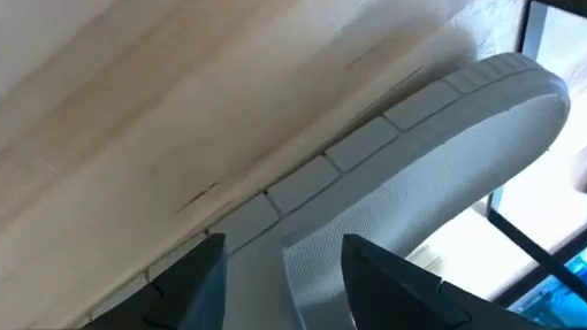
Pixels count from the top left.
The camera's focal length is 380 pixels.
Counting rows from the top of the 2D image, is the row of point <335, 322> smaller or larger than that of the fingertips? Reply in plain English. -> The row number is larger for point <335, 322>.
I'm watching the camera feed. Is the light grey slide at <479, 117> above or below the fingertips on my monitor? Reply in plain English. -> In the image, the light grey slide at <479, 117> is above the fingertips.
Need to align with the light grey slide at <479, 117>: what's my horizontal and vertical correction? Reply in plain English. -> Go 6.4 cm to the right and 3.3 cm up.
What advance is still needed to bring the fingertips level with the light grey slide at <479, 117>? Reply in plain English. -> About 2.9 cm along the axis.
